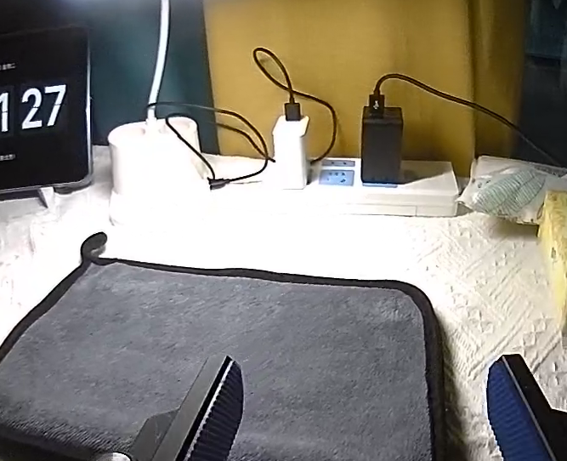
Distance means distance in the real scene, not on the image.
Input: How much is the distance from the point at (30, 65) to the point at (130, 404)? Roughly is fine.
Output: roughly 42 centimetres
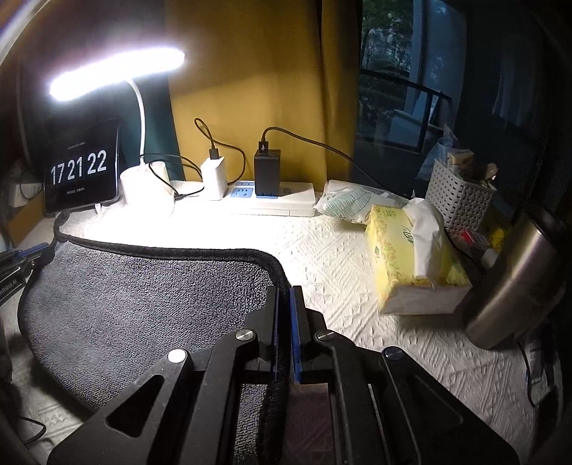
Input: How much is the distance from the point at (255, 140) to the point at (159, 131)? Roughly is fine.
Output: roughly 21 centimetres
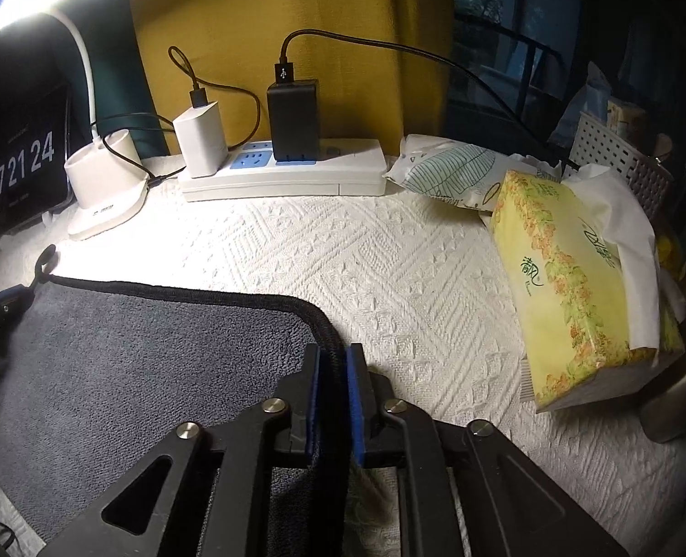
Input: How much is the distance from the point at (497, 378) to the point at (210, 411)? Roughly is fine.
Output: roughly 15 centimetres
